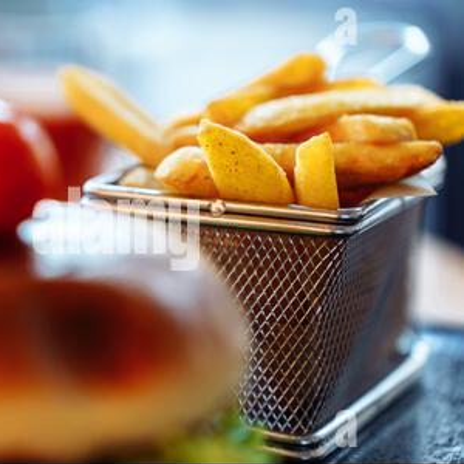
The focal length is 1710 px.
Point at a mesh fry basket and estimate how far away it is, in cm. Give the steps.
Pixel: (308, 305)
Edges: (119, 175), (388, 401)
Apparent span = √((388 - 119)² + (401 - 175)²) = 351 px
Actual span ≈ 10.7 cm
Depth = focal length × actual span / apparent span = 1710 × 10.7 / 351 = 52.1 cm
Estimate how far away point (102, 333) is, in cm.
44.1
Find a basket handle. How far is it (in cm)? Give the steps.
Pixel: (375, 50)
Edges: (319, 53), (430, 45)
Apparent span = √((430 - 319)² + (53 - 45)²) = 111 px
Actual span ≈ 4.2 cm
Depth = focal length × actual span / apparent span = 1710 × 4.2 / 111 = 64.7 cm
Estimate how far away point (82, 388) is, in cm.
43.0
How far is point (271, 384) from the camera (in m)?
0.523
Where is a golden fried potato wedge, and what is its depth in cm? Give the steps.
Pixel: (328, 109)
Edges: (235, 127), (436, 96)
Apparent span = √((436 - 235)² + (127 - 96)²) = 203 px
Actual span ≈ 6.2 cm
Depth = focal length × actual span / apparent span = 1710 × 6.2 / 203 = 52.2 cm
